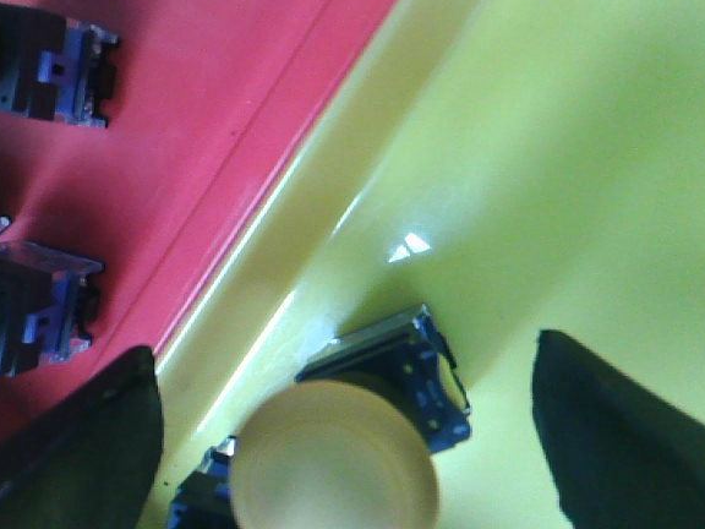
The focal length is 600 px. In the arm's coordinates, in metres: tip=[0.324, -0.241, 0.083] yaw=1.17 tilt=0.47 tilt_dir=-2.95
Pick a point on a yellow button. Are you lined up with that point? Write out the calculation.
Yellow button: pixel (338, 462)
Spot straight below the gripper: (351, 385)
Offset right in the image ~ 0.004 m
Offset up in the image ~ -0.006 m
Image right, in the arm's axes = (cos(yaw), sin(yaw)) = (cos(1.17), sin(1.17)) = (0.390, 0.921)
Image up, in the arm's axes = (-sin(yaw), cos(yaw)) = (-0.921, 0.390)
Move = offset right * image right + offset up * image up = 0.004 * (0.390, 0.921) + (-0.006) * (-0.921, 0.390) = (0.007, 0.001) m
Target = tip + move = (0.324, -0.241) + (0.007, 0.001) = (0.331, -0.240) m
Length of the move = sqrt(0.007**2 + 0.001**2) = 0.007 m
Lined up (within 0.02 m)? 0.007 < 0.02, so yes
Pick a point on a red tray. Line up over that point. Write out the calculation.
Red tray: pixel (211, 52)
Spot straight below the gripper: (351, 385)
Offset right in the image ~ -0.054 m
Offset up in the image ~ 0.087 m
Image right, in the arm's axes = (cos(yaw), sin(yaw)) = (cos(1.17), sin(1.17)) = (0.390, 0.921)
Image up, in the arm's axes = (-sin(yaw), cos(yaw)) = (-0.921, 0.390)
Move = offset right * image right + offset up * image up = -0.054 * (0.390, 0.921) + 0.087 * (-0.921, 0.390) = (-0.101, -0.016) m
Target = tip + move = (0.324, -0.241) + (-0.101, -0.016) = (0.223, -0.257) m
Length of the move = sqrt((-0.101)**2 + (-0.016)**2) = 0.102 m
Already lined up (within 0.02 m)? 0.102 >= 0.02, so no
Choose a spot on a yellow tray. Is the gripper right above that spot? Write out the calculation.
Yellow tray: pixel (564, 150)
Spot straight below the gripper: (351, 385)
Offset right in the image ~ 0.044 m
Offset up in the image ~ 0.051 m
Image right, in the arm's axes = (cos(yaw), sin(yaw)) = (cos(1.17), sin(1.17)) = (0.390, 0.921)
Image up, in the arm's axes = (-sin(yaw), cos(yaw)) = (-0.921, 0.390)
Move = offset right * image right + offset up * image up = 0.044 * (0.390, 0.921) + 0.051 * (-0.921, 0.390) = (-0.030, 0.060) m
Target = tip + move = (0.324, -0.241) + (-0.030, 0.060) = (0.294, -0.181) m
Length of the move = sqrt((-0.030)**2 + 0.060**2) = 0.067 m
Lined up (within 0.02 m)? 0.067 >= 0.02, so no
